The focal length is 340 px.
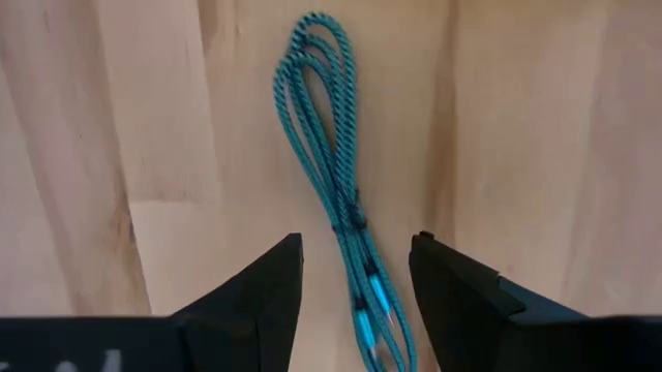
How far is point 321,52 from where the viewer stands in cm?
11.8

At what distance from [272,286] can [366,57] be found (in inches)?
3.36

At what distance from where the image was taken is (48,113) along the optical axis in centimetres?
14.3

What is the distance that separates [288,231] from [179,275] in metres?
0.06

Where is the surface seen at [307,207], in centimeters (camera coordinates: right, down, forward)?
(-0.8, 0.8, 13.6)

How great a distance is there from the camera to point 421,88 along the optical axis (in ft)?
0.38

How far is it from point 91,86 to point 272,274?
0.12m

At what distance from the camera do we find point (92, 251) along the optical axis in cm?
16.0

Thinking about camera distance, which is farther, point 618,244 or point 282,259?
point 618,244

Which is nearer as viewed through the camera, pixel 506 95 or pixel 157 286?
pixel 506 95

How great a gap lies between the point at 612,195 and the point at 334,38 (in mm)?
113

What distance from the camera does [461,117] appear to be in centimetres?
11.8

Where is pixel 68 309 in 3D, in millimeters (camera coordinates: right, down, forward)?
(-135, 63, 173)

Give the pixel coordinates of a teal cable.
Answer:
(336, 196)

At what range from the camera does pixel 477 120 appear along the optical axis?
0.385ft

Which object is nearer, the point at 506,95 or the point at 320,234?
the point at 506,95

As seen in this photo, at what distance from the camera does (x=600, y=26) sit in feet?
0.34

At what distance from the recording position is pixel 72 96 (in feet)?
0.46
